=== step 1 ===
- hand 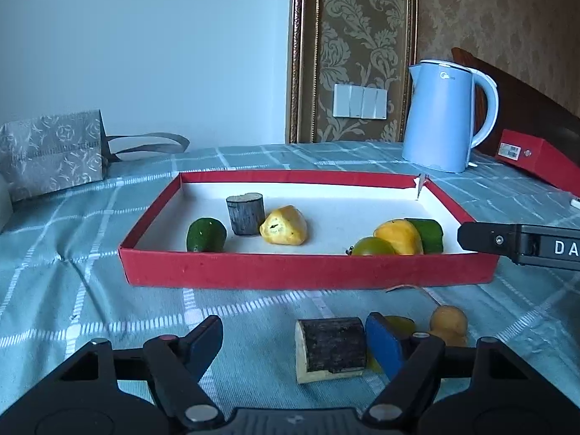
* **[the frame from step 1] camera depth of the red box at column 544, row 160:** 59 cm.
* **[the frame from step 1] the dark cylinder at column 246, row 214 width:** 3 cm.
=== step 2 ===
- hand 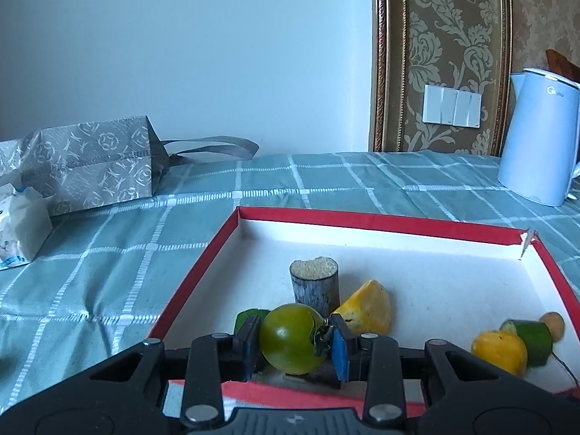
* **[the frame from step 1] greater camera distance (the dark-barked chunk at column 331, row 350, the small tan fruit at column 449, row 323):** The small tan fruit.
